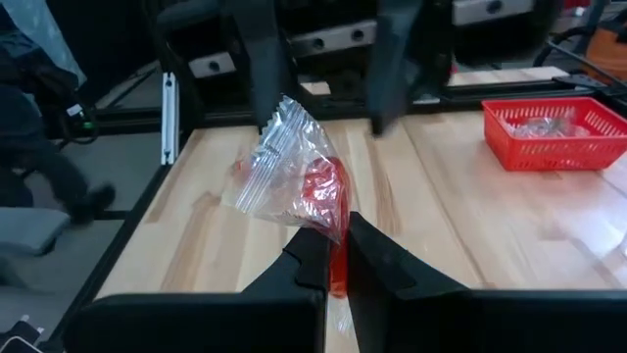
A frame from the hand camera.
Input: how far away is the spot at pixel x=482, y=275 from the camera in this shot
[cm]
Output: 30.1
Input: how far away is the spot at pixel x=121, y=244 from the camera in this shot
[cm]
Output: 36.4
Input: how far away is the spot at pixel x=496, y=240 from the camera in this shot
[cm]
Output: 33.2
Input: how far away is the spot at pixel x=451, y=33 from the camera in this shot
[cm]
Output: 13.6
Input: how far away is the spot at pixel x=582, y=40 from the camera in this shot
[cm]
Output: 271.0
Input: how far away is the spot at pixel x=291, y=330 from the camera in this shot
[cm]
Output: 3.6
